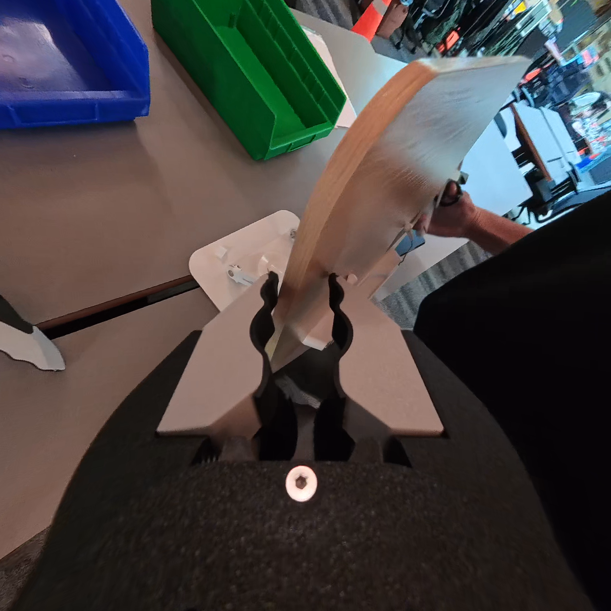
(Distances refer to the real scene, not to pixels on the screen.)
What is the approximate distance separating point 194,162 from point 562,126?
5.029 m

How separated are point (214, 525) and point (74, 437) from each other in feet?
1.027

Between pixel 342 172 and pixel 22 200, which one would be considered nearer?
pixel 342 172

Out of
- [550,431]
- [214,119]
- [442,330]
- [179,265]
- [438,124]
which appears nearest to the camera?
[438,124]

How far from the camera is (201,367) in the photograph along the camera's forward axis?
7.9 centimetres

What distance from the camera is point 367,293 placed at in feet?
1.112

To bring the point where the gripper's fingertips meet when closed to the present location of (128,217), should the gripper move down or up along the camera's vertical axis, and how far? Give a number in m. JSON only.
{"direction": "up", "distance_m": 0.099}

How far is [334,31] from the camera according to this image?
751 millimetres

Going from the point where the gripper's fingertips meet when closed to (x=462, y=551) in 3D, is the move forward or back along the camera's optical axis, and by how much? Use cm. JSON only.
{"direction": "back", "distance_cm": 11.1}

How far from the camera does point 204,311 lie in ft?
1.151

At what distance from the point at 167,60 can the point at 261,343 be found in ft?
1.871

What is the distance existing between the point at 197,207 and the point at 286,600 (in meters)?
0.426

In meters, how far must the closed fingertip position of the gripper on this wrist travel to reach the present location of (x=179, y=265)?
0.264

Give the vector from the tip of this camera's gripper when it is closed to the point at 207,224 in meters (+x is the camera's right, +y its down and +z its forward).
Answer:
(-0.147, -0.107, 0.233)

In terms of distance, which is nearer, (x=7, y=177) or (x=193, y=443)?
(x=193, y=443)

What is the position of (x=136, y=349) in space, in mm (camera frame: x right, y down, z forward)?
(-197, 51, 299)

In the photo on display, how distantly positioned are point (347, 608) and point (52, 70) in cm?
55.8

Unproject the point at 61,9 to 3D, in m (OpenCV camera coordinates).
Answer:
(-0.328, -0.399, 0.345)

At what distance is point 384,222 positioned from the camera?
0.542 feet

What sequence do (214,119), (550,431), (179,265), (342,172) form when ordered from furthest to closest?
1. (214,119)
2. (179,265)
3. (550,431)
4. (342,172)

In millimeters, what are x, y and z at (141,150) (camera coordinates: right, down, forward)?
(-232, -219, 362)

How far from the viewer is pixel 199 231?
377 mm

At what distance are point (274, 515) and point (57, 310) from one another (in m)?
0.344

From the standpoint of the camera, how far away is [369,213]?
130mm

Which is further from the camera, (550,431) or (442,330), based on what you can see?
(442,330)

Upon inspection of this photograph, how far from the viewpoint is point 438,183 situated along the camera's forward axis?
0.213 meters

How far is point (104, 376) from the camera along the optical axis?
0.913 ft
